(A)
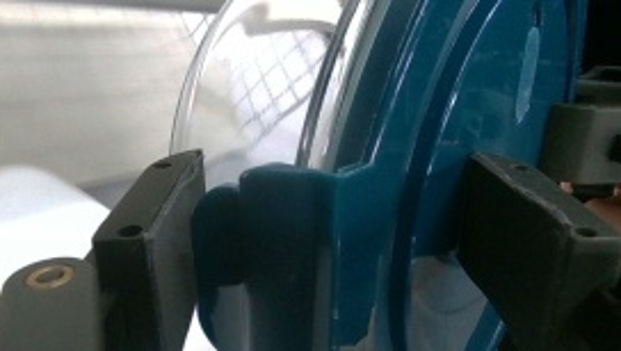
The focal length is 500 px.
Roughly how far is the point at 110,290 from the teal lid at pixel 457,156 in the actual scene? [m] 0.073 m.
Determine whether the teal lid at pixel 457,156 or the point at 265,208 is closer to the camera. The point at 265,208.
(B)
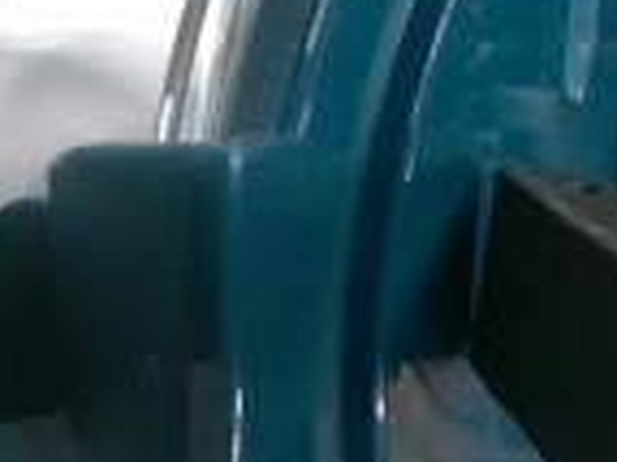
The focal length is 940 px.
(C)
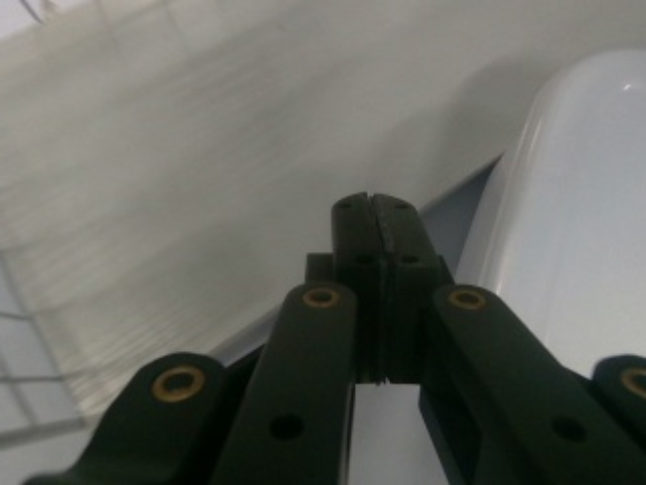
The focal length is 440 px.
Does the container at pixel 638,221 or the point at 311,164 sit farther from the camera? The point at 311,164.
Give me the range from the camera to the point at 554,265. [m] 0.103 m.
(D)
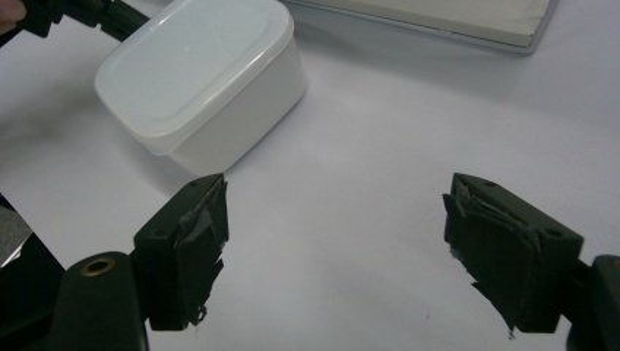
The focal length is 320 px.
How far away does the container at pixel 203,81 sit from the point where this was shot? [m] 0.190 m.
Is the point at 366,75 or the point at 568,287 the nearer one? The point at 568,287.
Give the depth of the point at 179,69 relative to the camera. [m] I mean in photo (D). 0.200 m.
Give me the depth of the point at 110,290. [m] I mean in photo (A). 0.076 m.
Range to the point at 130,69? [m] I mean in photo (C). 0.177 m.
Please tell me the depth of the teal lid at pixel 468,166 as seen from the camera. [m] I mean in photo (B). 0.111 m.
